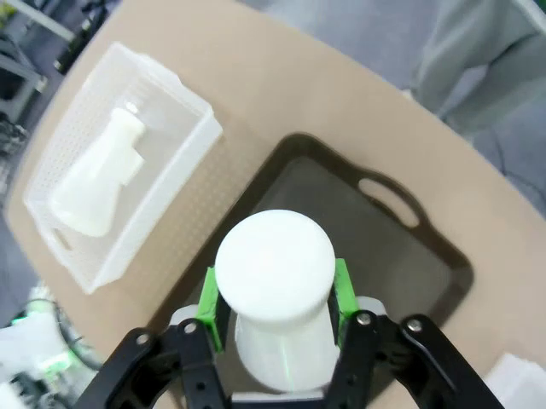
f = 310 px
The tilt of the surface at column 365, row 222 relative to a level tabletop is 1 degree.
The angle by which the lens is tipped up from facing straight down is 12 degrees.
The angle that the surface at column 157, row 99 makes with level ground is 2 degrees.
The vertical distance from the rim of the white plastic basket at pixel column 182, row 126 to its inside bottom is 7.5 centimeters.
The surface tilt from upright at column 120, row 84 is 4 degrees.
